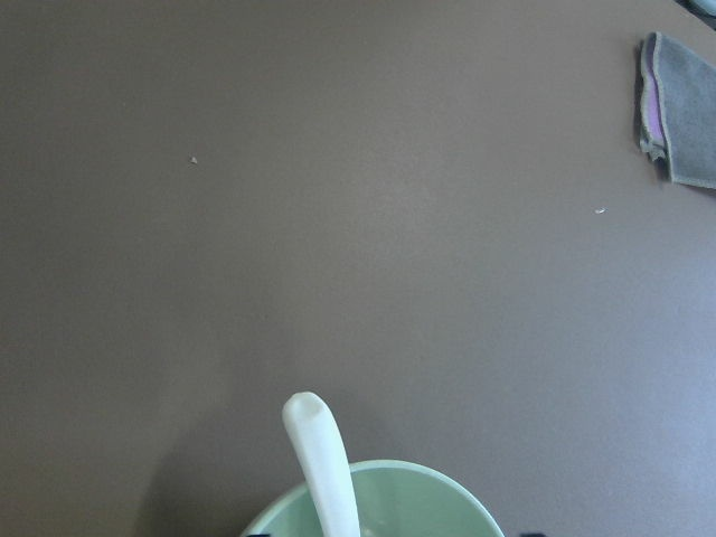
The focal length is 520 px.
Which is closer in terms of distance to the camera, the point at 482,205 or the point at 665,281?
the point at 482,205

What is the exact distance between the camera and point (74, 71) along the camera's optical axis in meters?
0.254

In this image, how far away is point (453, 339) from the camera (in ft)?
0.995

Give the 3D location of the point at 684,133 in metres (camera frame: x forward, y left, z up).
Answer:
(0.440, -0.276, 0.117)

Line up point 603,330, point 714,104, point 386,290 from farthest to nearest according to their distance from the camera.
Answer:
point 714,104
point 603,330
point 386,290

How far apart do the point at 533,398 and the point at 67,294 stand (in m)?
0.257

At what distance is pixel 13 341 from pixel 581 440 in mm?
309

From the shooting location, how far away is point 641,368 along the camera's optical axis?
35.8 centimetres

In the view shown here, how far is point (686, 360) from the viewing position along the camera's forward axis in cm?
37.9

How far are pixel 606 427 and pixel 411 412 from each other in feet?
0.466

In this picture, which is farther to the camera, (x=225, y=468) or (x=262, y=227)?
(x=262, y=227)

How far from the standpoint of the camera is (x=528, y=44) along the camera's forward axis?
402 mm

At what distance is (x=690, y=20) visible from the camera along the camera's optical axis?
0.513 meters

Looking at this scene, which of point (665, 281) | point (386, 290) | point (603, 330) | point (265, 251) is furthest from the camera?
point (665, 281)

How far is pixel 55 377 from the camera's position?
8.57 inches

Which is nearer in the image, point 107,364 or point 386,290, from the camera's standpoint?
point 107,364

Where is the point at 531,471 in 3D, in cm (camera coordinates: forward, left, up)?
(30.0, -10.0, -11.6)

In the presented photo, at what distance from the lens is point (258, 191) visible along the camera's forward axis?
0.912 ft

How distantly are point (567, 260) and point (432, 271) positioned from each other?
11.0cm

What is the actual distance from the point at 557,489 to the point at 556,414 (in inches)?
1.68

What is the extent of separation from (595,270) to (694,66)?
0.261m

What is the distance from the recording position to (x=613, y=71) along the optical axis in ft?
1.439

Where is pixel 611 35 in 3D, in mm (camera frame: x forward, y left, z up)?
(451, -220, 206)
